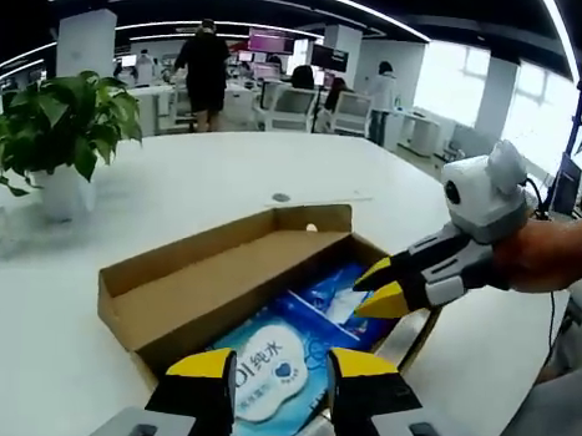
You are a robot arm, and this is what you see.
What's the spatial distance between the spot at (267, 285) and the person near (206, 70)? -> 2.732 m
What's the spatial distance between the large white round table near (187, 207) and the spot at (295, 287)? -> 0.317 m
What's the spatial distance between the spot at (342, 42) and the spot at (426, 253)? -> 6.917 m
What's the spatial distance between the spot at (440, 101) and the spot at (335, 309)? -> 5.959 m
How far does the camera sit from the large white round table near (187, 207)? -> 0.500 m
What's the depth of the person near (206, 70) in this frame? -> 2.306 m
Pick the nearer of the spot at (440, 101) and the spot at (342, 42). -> the spot at (440, 101)
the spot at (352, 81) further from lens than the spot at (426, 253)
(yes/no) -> yes
